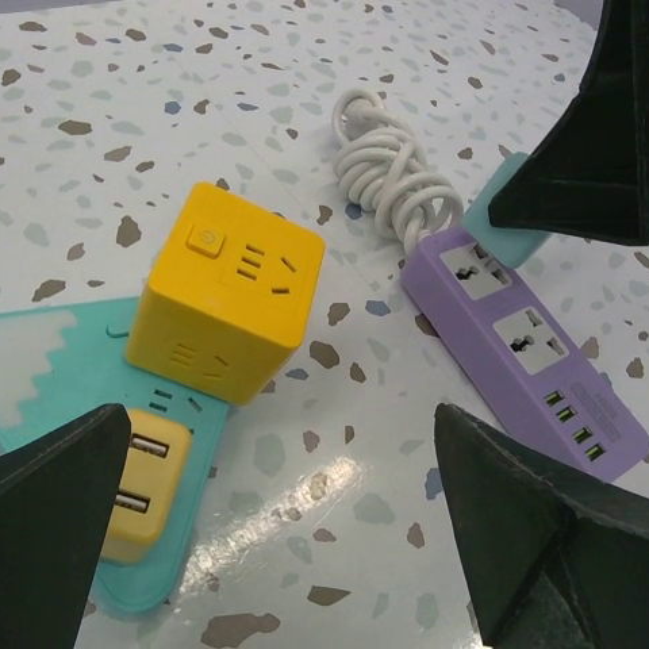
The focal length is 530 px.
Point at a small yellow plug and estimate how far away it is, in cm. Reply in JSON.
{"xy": [157, 453], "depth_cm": 16.9}
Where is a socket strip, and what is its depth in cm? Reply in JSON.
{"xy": [550, 399], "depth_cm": 26.8}
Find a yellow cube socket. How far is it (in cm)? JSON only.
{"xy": [229, 291], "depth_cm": 18.9}
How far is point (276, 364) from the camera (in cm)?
20.0
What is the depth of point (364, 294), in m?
0.32
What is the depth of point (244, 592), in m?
0.22
